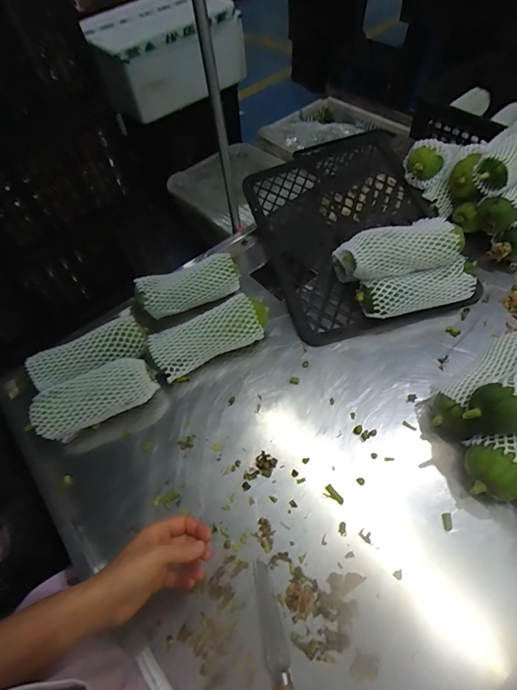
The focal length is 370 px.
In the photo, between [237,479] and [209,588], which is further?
[237,479]

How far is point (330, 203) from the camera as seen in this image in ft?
2.676

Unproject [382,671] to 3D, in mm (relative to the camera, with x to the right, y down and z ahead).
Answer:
(138, 363, 415)

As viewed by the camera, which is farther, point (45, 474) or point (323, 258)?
point (323, 258)

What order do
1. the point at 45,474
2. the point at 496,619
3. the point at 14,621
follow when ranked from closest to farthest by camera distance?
the point at 14,621
the point at 496,619
the point at 45,474

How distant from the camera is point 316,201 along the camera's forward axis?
836mm

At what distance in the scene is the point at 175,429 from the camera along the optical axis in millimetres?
585

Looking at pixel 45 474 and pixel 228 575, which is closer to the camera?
pixel 228 575

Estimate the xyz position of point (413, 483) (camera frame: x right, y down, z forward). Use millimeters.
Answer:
(217, 193, 520)

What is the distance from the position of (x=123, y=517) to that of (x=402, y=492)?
385mm

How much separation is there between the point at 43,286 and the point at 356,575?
111.6 cm

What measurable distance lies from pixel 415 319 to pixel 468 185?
272mm

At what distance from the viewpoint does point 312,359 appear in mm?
643

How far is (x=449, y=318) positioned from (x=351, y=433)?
28.5 centimetres

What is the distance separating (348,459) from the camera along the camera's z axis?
54.7cm

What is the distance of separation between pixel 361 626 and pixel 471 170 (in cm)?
73.4

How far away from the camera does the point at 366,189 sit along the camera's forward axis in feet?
2.642

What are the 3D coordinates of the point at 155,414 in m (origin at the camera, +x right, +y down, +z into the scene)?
(-0.175, 0.118, 0.638)

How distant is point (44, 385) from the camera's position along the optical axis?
57.4 centimetres

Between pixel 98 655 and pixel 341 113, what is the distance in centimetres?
201.8

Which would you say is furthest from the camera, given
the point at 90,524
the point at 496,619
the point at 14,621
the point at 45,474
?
the point at 45,474

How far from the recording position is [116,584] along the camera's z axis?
0.348m

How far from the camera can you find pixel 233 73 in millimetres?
1528
